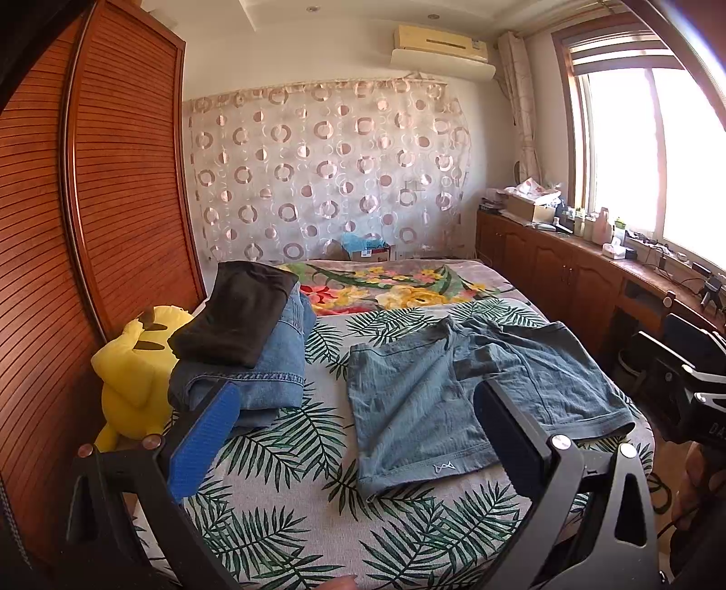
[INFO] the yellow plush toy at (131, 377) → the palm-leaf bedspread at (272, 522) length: 45.4 cm
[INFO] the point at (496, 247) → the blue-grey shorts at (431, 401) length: 195.9 cm
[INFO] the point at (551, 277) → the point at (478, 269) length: 48.9 cm
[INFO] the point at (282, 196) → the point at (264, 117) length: 65.3 cm
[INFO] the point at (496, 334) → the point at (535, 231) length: 146.2 cm
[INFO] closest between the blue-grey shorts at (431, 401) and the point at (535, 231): the blue-grey shorts at (431, 401)
